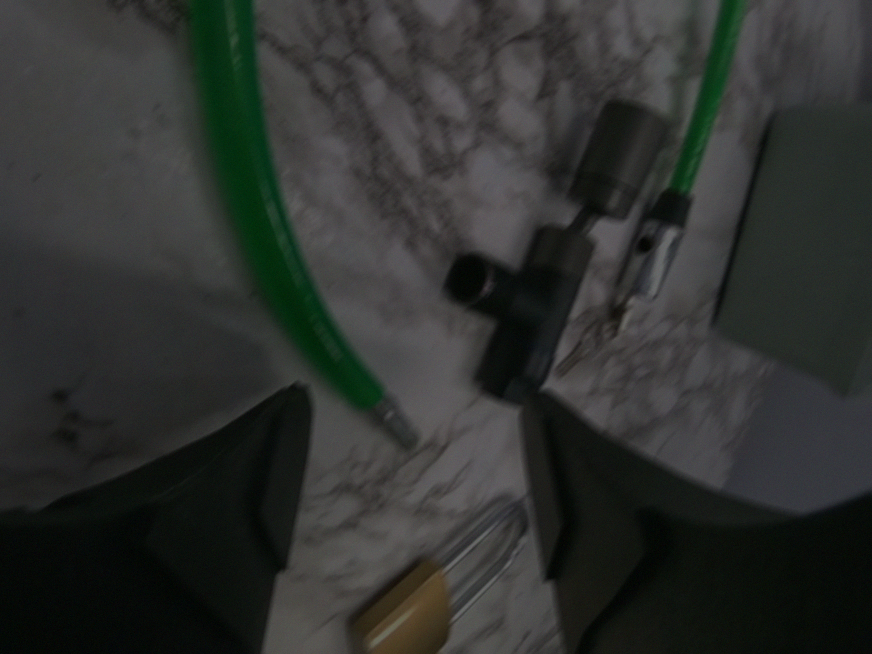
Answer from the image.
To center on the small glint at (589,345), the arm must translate right.
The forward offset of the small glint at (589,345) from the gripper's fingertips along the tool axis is 4.1 in.
